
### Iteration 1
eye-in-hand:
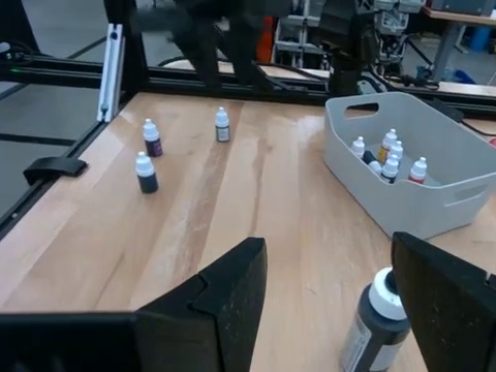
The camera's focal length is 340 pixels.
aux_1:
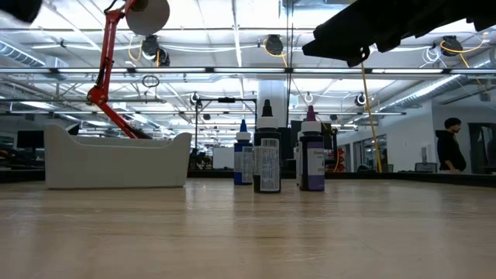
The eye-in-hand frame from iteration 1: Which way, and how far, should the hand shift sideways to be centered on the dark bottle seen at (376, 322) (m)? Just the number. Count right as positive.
0.034


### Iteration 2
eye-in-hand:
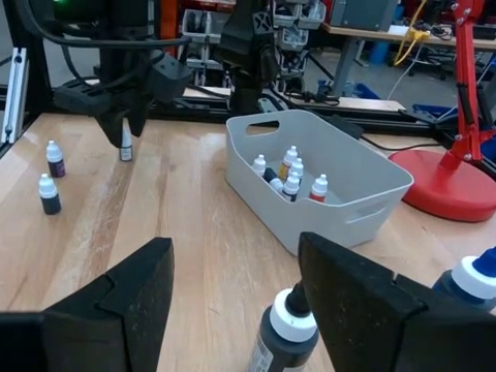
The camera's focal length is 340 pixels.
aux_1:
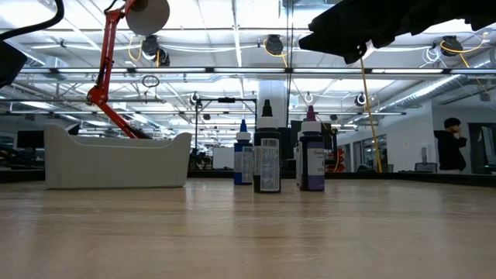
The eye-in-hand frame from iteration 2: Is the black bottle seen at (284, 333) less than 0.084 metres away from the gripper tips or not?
No

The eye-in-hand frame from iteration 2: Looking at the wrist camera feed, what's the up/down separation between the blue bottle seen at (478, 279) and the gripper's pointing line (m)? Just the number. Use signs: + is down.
0.079

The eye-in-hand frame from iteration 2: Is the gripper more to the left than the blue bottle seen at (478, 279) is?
Yes

